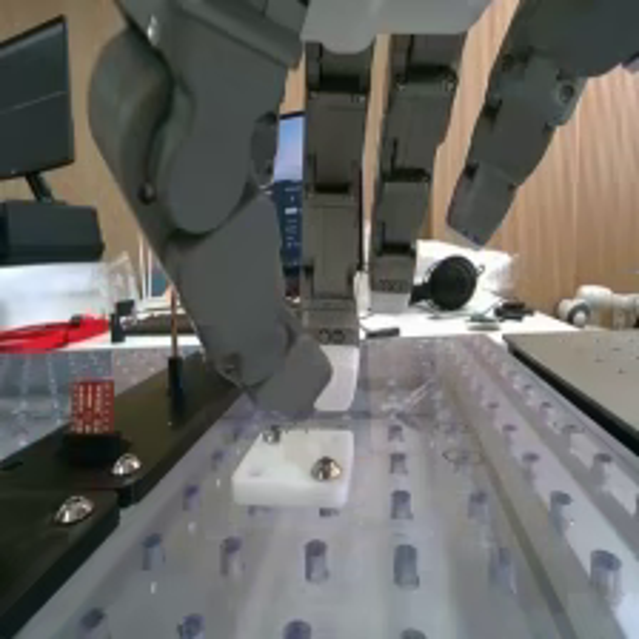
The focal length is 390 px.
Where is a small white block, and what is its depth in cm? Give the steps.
Pixel: (275, 474)
Edge pixels: (238, 469), (352, 469)
Size in the image = 352 - 238 = 114 px
Physical size ≈ 4.0 cm
Depth = focal length × physical size / size in the image = 390 × 4.0 / 114 = 13.7 cm
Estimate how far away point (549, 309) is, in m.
2.350
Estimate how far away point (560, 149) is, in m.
2.285
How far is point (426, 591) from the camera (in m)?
0.094
